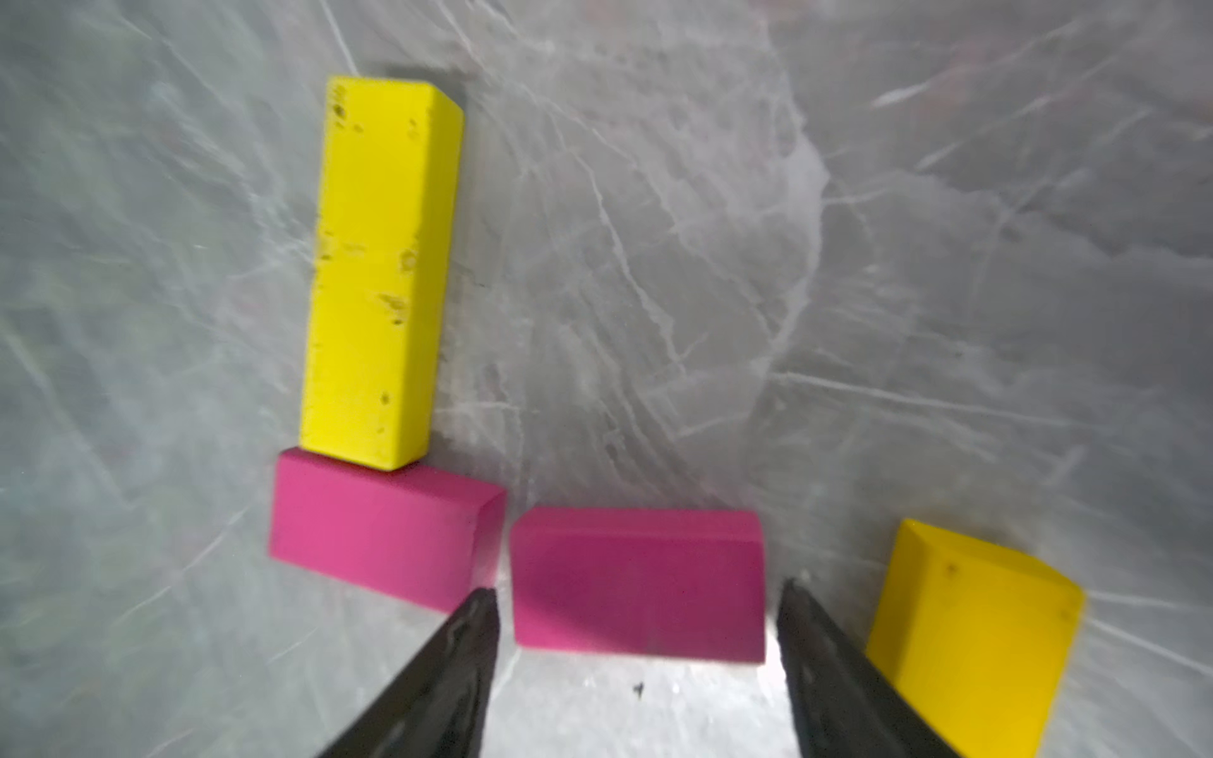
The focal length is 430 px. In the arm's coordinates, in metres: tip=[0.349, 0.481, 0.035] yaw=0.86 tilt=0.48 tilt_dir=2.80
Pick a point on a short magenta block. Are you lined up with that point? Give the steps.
Short magenta block: at (636, 585)
Spot straight below the gripper: (623, 613)
Error right in the picture ≈ 0.003 m
Error up in the picture ≈ 0.006 m
Picture right, in the arm's axes = (cos(yaw), sin(yaw)) = (cos(0.86), sin(0.86)) = (0.652, 0.758)
Picture up, in the arm's axes = (-sin(yaw), cos(yaw)) = (-0.758, 0.652)
Move = error right * picture right + error up * picture up = 0.003 * (0.652, 0.758) + 0.006 * (-0.758, 0.652) = (-0.003, 0.006) m
Target = tip + move = (0.349, 0.481) + (-0.003, 0.006) = (0.346, 0.487) m
Length of the move = sqrt((-0.003)^2 + 0.006^2) = 0.007 m
Lined up (within 0.02 m)? 0.007 < 0.02, so yes
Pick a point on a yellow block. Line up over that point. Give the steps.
Yellow block: at (971, 630)
Spot straight below the gripper: (623, 613)
Error right in the picture ≈ 0.071 m
Error up in the picture ≈ 0.002 m
Picture right, in the arm's axes = (cos(yaw), sin(yaw)) = (cos(0.86), sin(0.86)) = (0.652, 0.758)
Picture up, in the arm's axes = (-sin(yaw), cos(yaw)) = (-0.758, 0.652)
Move = error right * picture right + error up * picture up = 0.071 * (0.652, 0.758) + 0.002 * (-0.758, 0.652) = (0.045, 0.055) m
Target = tip + move = (0.349, 0.481) + (0.045, 0.055) = (0.394, 0.536) m
Length of the move = sqrt(0.045^2 + 0.055^2) = 0.071 m
Already lined up (within 0.02 m)? 0.071 >= 0.02, so no
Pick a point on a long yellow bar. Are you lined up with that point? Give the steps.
Long yellow bar: at (377, 276)
Spot straight below the gripper: (623, 613)
Error right in the picture ≈ -0.063 m
Error up in the picture ≈ 0.072 m
Picture right, in the arm's axes = (cos(yaw), sin(yaw)) = (cos(0.86), sin(0.86)) = (0.652, 0.758)
Picture up, in the arm's axes = (-sin(yaw), cos(yaw)) = (-0.758, 0.652)
Move = error right * picture right + error up * picture up = -0.063 * (0.652, 0.758) + 0.072 * (-0.758, 0.652) = (-0.096, -0.001) m
Target = tip + move = (0.349, 0.481) + (-0.096, -0.001) = (0.253, 0.480) m
Length of the move = sqrt((-0.096)^2 + (-0.001)^2) = 0.096 m
Lined up (within 0.02 m)? 0.096 >= 0.02, so no
